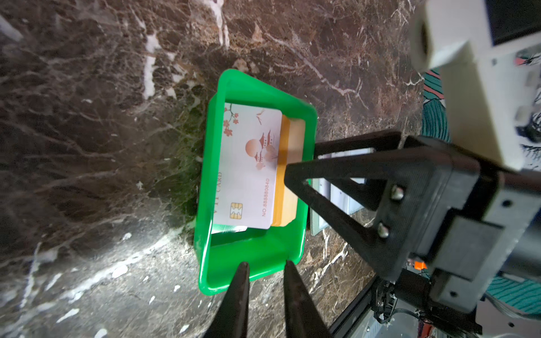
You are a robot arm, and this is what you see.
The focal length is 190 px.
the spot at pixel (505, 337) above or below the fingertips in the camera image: below
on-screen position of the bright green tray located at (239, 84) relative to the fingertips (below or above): above
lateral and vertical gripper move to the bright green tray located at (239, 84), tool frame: left 1 inch, up 3 inches
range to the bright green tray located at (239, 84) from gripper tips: 4 inches
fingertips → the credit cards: 3 inches
